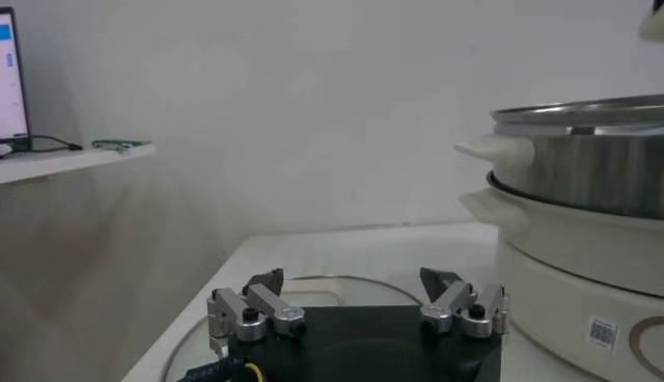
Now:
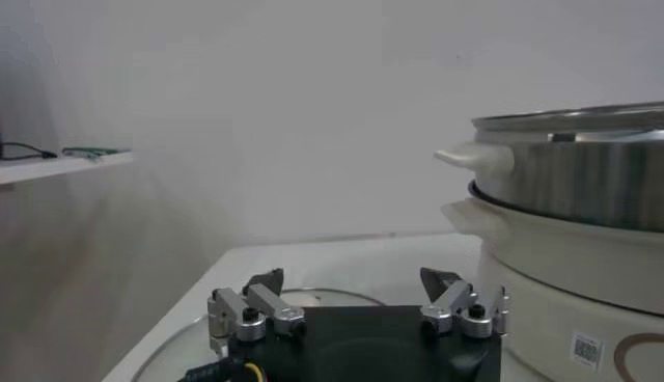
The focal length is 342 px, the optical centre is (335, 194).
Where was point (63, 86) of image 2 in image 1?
[86, 80]
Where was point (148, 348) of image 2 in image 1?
[179, 330]
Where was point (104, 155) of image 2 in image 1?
[131, 147]
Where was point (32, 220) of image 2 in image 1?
[59, 210]
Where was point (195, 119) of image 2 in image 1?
[213, 112]
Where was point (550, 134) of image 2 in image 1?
[569, 127]
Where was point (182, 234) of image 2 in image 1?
[201, 223]
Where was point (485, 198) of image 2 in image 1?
[503, 188]
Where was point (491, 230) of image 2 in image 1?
[508, 220]
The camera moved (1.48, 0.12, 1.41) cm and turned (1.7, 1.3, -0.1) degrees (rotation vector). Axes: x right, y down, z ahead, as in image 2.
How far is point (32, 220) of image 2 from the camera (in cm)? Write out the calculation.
Match in image 1: (59, 210)
Lens distortion: small
With the camera's turn undone = (59, 210) rotated by (-1.7, -1.3, 0.1) degrees = (45, 220)
Shift in x = 45 - 32 = 13 px
Pixels from centre = 45 - 335 = -290 px
Depth = (focal length × move right - pixels from centre × move ahead) / shift = (342 × 1.48 - (-290) × 1.41) / 13 = (506.16 - (-408.9)) / 13 = 915.06 / 13 = 70.4 cm
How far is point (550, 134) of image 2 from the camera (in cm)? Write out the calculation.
Match in image 1: (569, 127)
Lens distortion: small
With the camera's turn undone = (569, 127) rotated by (-1.7, -1.3, 0.1) degrees = (557, 139)
Shift in x = 557 - 550 = 7 px, too small to triangulate
Depth by eye ≈ 23.5 cm
